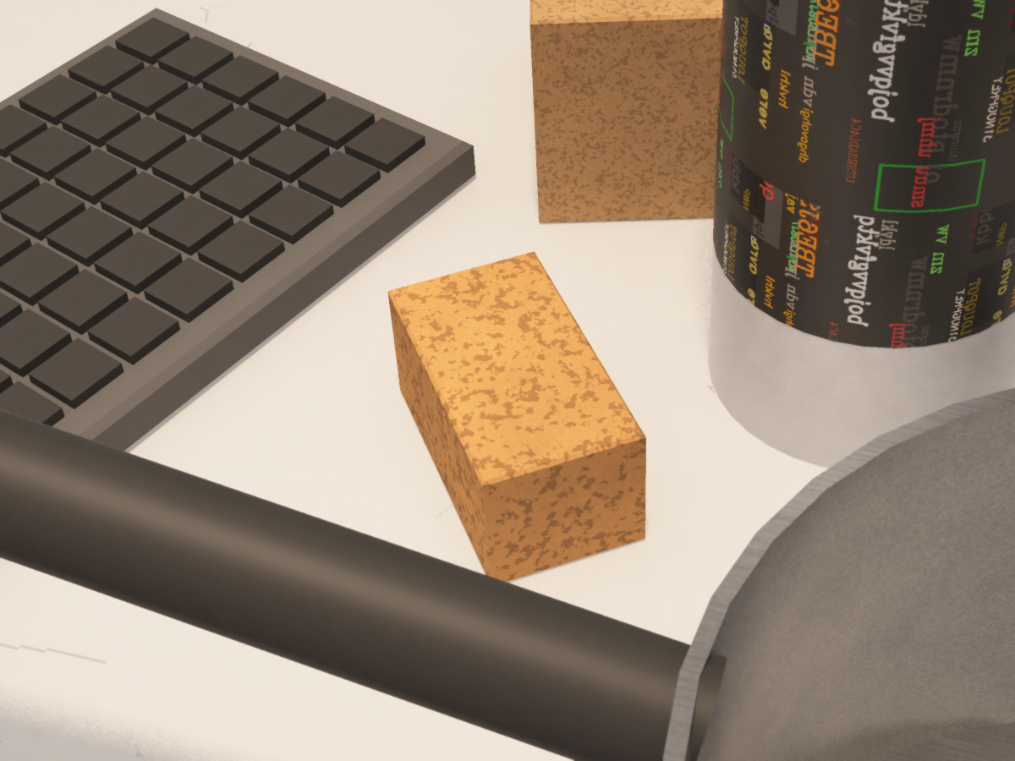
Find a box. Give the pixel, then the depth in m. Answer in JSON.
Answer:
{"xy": [518, 417], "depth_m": 0.373}

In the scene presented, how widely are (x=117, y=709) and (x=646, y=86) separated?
0.671 feet

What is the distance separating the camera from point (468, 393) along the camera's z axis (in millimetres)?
379

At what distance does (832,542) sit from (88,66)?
31.7 centimetres

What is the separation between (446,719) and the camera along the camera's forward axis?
35.8cm

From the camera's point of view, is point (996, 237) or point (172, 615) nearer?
point (172, 615)

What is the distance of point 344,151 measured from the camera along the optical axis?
48.2cm

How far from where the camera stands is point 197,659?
373 millimetres

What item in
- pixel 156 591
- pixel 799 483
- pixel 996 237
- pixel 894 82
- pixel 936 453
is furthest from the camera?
pixel 799 483

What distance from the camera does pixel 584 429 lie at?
369 mm

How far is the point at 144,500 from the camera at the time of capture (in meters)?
0.257

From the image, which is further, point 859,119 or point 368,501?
point 368,501

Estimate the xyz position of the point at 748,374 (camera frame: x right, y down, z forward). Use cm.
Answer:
(5.7, -0.1, 40.2)

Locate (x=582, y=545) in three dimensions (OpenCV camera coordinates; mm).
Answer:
(17, 37, 384)

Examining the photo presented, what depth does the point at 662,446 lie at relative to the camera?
0.412 metres

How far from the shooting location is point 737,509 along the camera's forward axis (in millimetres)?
396

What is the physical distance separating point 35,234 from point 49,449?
0.212 m

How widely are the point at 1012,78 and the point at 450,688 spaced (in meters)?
0.168
